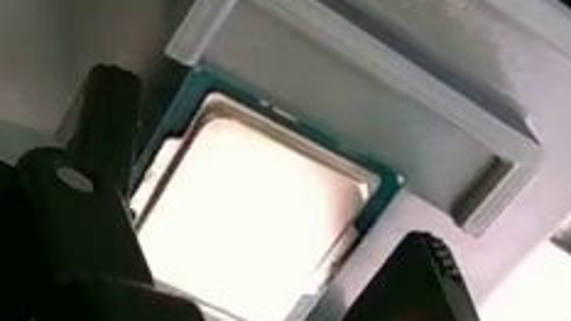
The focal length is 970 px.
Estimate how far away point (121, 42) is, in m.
0.15
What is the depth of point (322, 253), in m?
0.15
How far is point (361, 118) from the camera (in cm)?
14.4
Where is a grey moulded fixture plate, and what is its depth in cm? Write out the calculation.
Pixel: (258, 23)
Edge pixels: (334, 136), (391, 39)
Span in pixels = √((391 − 334)² + (136 − 39)²) = 113 px
Real span ≈ 1.6 cm
Depth = focal length × real span / span in pixels = 970 × 1.6 / 113 = 13.7 cm
